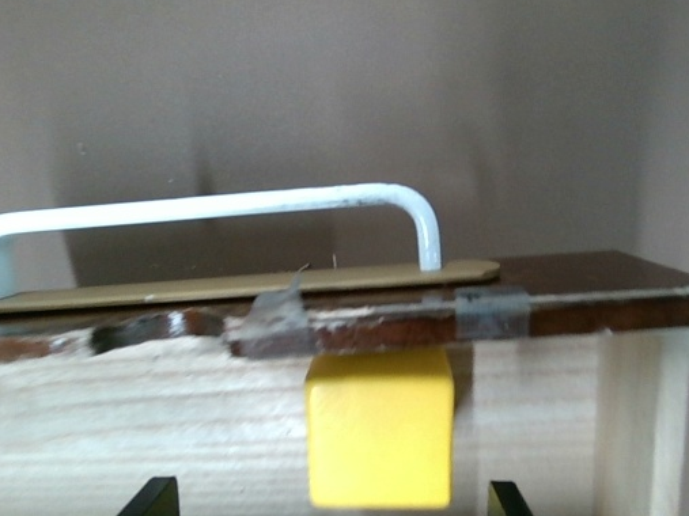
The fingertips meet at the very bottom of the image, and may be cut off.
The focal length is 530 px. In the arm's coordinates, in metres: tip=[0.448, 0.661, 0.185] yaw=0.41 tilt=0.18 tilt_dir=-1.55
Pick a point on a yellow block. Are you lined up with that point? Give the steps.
Yellow block: at (379, 409)
Going straight down, the gripper lands at: (346, 451)
Offset right in the image ≈ 0.013 m
Offset up in the image ≈ 0.016 m
Image right, in the arm's axes = (cos(yaw), sin(yaw)) = (cos(0.41), sin(0.41)) = (0.917, 0.399)
Image up, in the arm's axes = (-sin(yaw), cos(yaw)) = (-0.399, 0.917)
Move = offset right × image right + offset up × image up = 0.013 × (0.917, 0.399) + 0.016 × (-0.399, 0.917) = (0.006, 0.020) m
New position = tip + move = (0.448, 0.661) + (0.006, 0.020) = (0.454, 0.681) m
Length of the move = √(0.006² + 0.020²) = 0.021 m
Lined up (within 0.02 m)? 0.021 ≥ 0.02, so no
